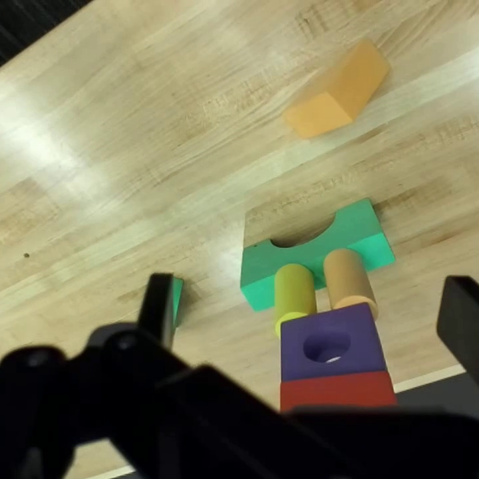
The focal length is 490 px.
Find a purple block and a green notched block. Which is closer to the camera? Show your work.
Purple block: at (322, 336), depth ~ 39.6 cm
Green notched block: at (355, 233), depth ~ 47.9 cm
Depths: 39.6 < 47.9
Closer: purple block
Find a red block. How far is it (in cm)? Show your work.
Location: (361, 390)
Edge pixels: (280, 398), (391, 387)
Span in pixels = sqrt((391 - 280)**2 + (398 - 387)**2) = 112 px
Real span ~ 7.5 cm
Depth = focal length * real span / span in pixels = 490 * 7.5 / 112 = 32.8 cm
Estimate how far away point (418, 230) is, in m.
0.539
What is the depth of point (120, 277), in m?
0.603
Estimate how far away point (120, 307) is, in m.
0.629
